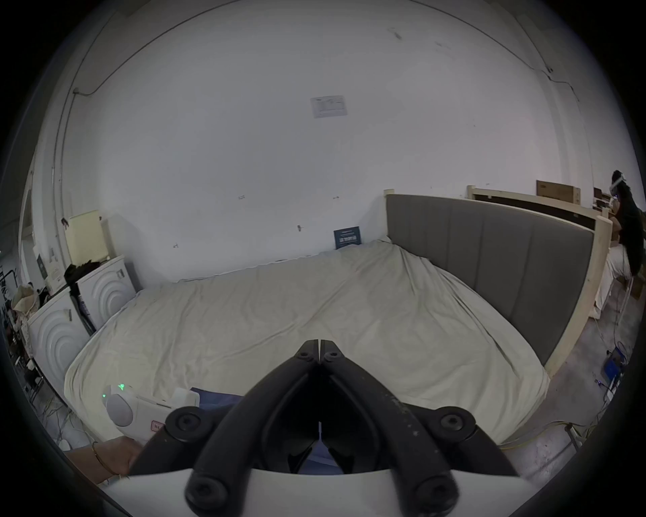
[request] Estimate the distance from the camera to the surface at 287,186. Report lengths in inches. Format: JSON
[reply] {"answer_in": 45.2}
[request] Ranking the surface at 333,260 and the surface at 302,332 by distance from the camera, which comes out farther? Format: JSON
[reply] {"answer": "surface at 333,260"}
[request] Estimate the depth separation of the surface at 292,136 relative to the surface at 457,268. Report lengths in inches. Format: JSON
[reply] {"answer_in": 19.5}
[request] Hey, which is nearer the camera, the surface at 257,156 or the surface at 216,380? Format: JSON
[reply] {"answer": "surface at 216,380"}
